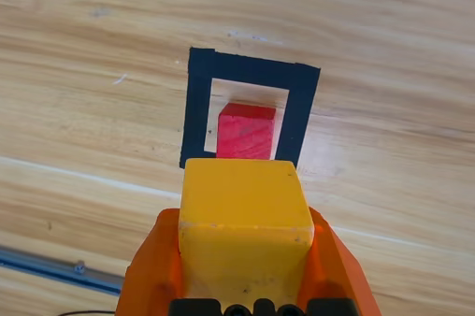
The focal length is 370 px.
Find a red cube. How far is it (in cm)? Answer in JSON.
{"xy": [245, 131], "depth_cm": 26.3}
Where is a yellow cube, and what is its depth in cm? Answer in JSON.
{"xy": [244, 214], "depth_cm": 12.4}
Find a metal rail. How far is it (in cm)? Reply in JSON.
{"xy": [17, 261], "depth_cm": 40.3}
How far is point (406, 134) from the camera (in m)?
0.284
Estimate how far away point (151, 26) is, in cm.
28.5
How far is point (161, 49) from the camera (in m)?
0.292
